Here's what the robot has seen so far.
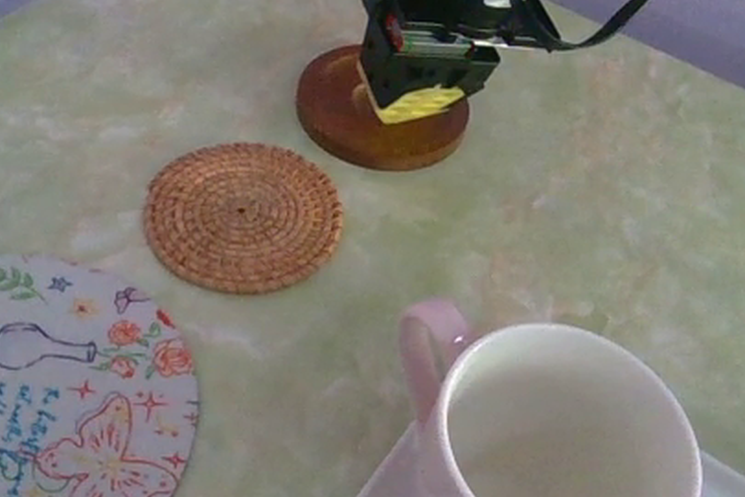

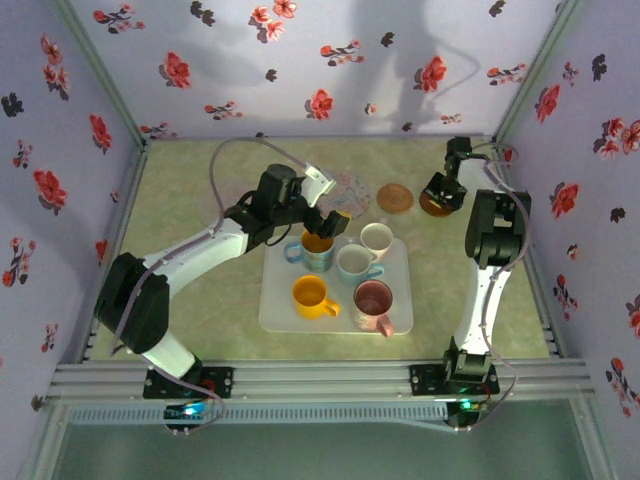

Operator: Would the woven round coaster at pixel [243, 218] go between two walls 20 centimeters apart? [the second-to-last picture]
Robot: Yep.
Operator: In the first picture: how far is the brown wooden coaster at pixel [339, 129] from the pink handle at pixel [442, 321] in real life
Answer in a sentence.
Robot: As the crow flies, the pink handle at pixel [442, 321] to the brown wooden coaster at pixel [339, 129] is 20.7 centimeters.
